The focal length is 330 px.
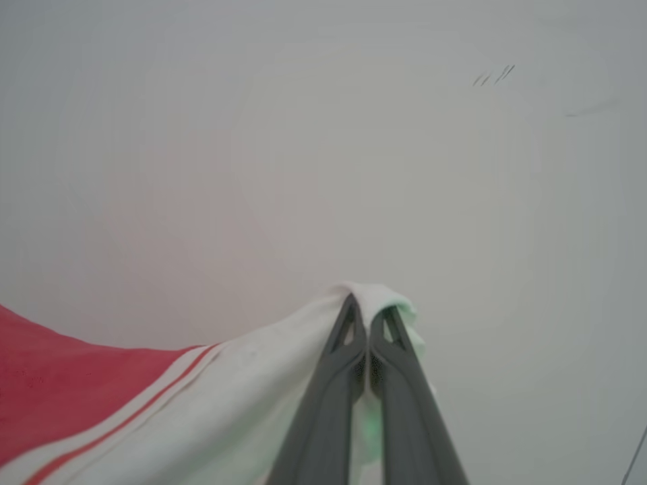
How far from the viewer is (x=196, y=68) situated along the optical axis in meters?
0.39

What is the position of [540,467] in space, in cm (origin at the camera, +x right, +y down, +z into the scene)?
(22.5, 23.4, 31.9)

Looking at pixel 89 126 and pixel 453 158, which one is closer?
pixel 453 158

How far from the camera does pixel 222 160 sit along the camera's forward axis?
395 mm

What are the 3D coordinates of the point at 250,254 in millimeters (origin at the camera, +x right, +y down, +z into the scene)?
(-81, 13, 383)

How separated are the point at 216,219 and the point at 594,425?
1.524 feet

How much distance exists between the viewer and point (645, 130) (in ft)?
0.96

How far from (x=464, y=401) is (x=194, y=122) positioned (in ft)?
1.38

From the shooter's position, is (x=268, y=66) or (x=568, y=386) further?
(x=268, y=66)

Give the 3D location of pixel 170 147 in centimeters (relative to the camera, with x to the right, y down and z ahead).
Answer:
(-17.6, -10.9, 40.4)

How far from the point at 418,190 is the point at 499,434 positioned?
26.5 cm

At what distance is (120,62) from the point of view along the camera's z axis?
1.337 ft

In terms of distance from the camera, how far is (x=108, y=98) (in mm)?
411

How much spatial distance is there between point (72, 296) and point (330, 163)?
28.9cm

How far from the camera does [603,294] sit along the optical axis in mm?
300

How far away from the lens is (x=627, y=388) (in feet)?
0.99

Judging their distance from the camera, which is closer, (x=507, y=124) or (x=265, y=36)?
(x=507, y=124)

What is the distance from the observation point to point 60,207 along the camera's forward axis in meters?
0.42

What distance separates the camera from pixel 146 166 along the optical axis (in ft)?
1.34

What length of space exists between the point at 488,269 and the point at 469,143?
0.13 meters

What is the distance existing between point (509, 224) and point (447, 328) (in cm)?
12.2
